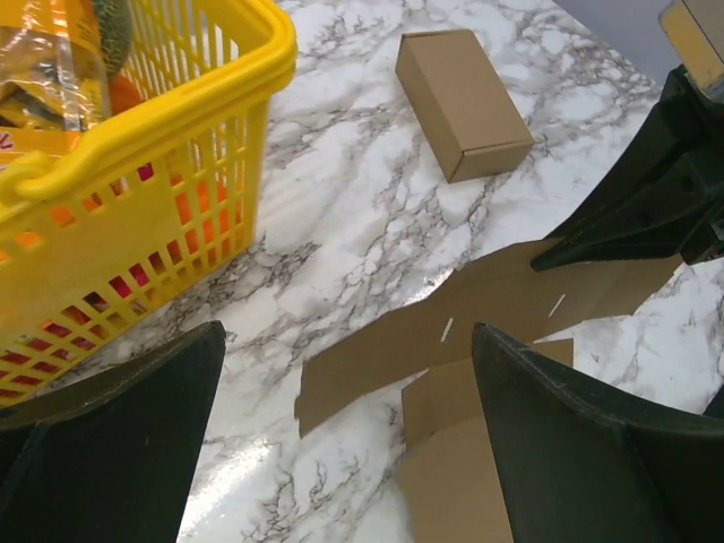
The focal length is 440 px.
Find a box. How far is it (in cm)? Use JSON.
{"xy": [476, 130], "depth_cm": 47.5}
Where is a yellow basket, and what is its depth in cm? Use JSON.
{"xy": [111, 226], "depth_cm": 25.0}
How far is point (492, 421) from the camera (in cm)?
12.7
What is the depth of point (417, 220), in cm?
48.1
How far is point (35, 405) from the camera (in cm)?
8.1
